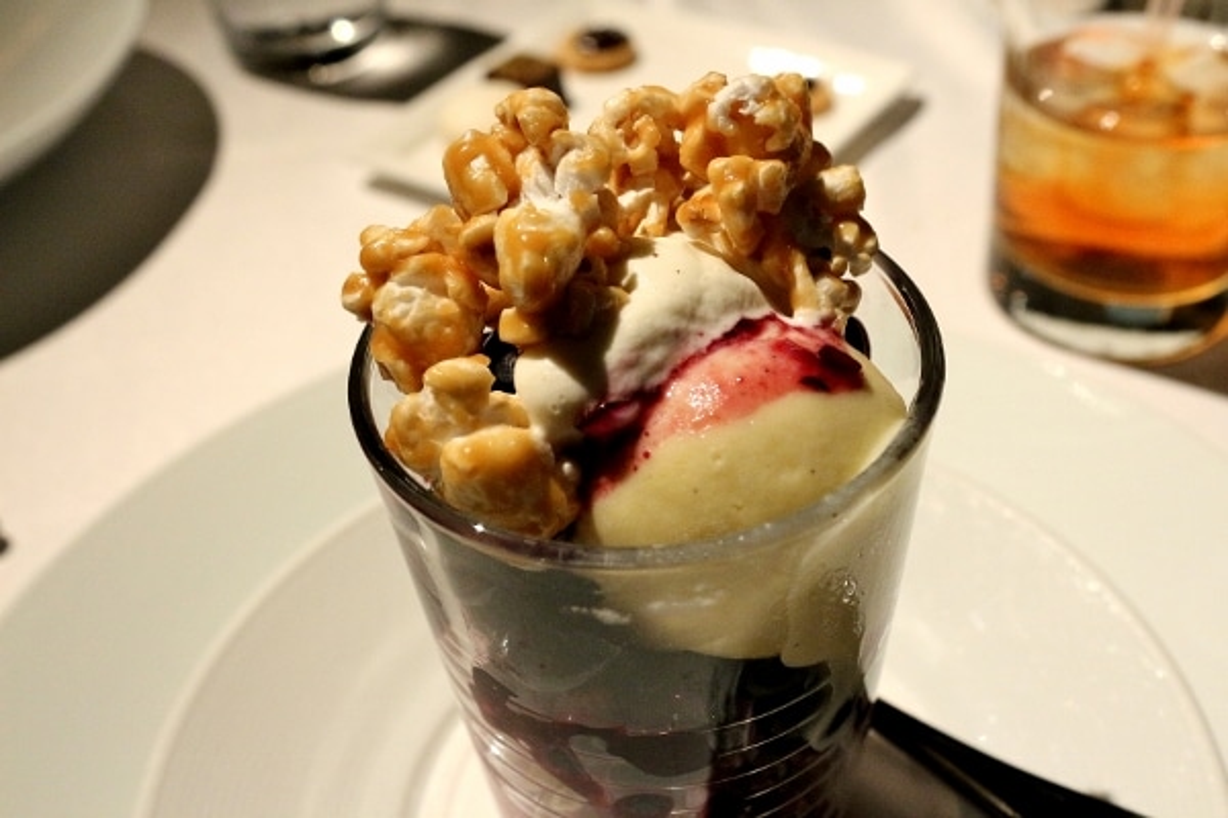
Measured across, the caramel popcorn comes to 0.076 m.
Along its longest axis, the glass rim seen at 684,549 measures 0.074 m.
The z-distance from the camera to the caramel popcorn is 0.253 m.
